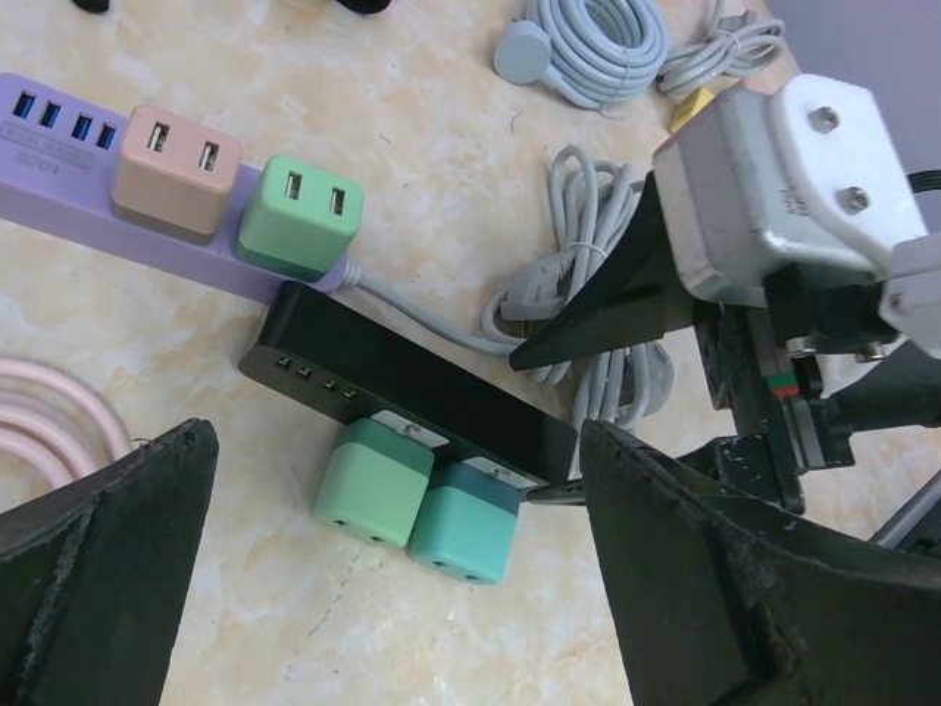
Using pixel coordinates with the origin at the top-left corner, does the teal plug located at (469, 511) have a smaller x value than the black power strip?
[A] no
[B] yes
A

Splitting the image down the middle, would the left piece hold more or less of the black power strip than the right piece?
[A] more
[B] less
A

